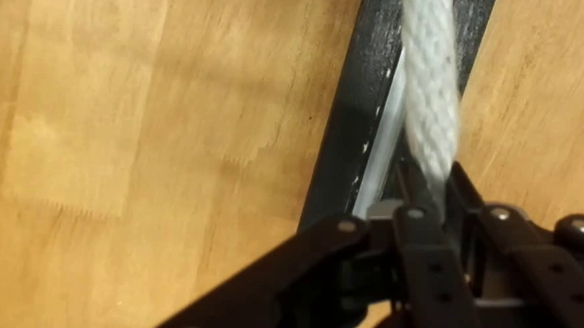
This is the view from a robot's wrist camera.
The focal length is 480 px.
distance from the surface at (364, 208) to the surface at (304, 68) (cm): 10.0
the surface at (304, 68) distance from viewpoint (cm): 31.3
the surface at (565, 55) depth from viewpoint (cm): 30.4
farther target (the surface at (281, 311), the surface at (187, 181)): surface at (187, 181)
